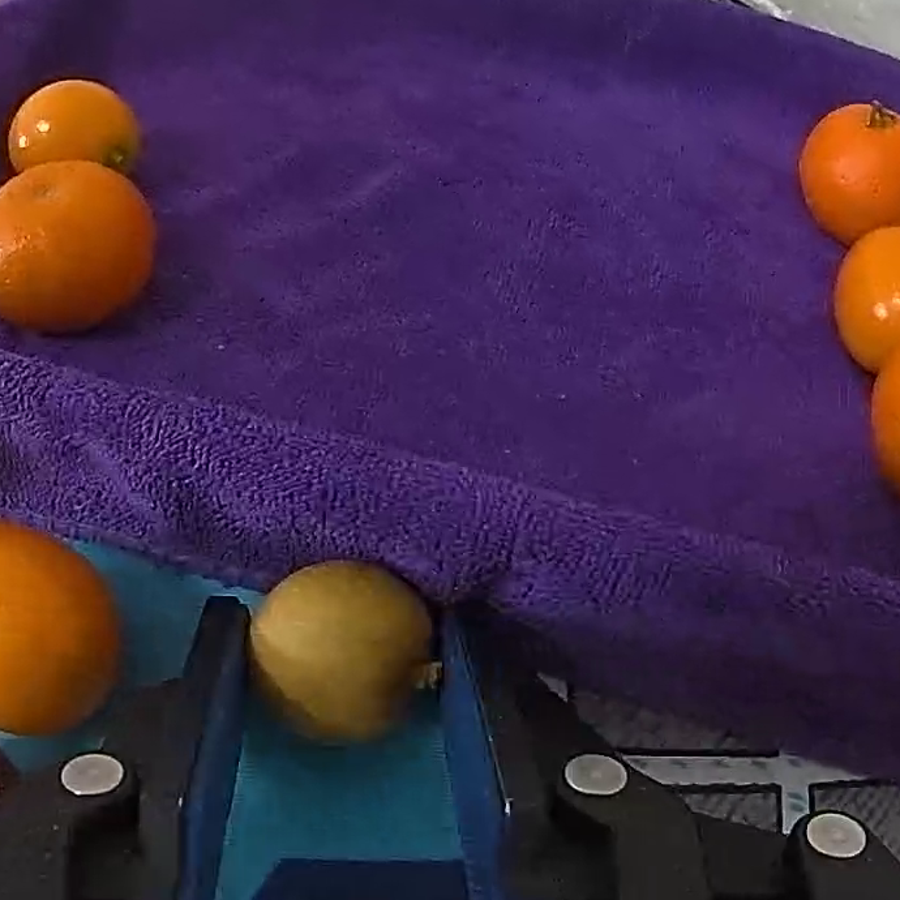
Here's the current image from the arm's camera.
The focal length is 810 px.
**On a mirror-reversed display of this view, which side of the orange located at (12, 622) would the dull yellow fruit located at (338, 646) show up on, right or left?**
left

**Within the frame, could more equal-width items be lined up side by side to the left of the orange located at (12, 622) than to its right?**
no

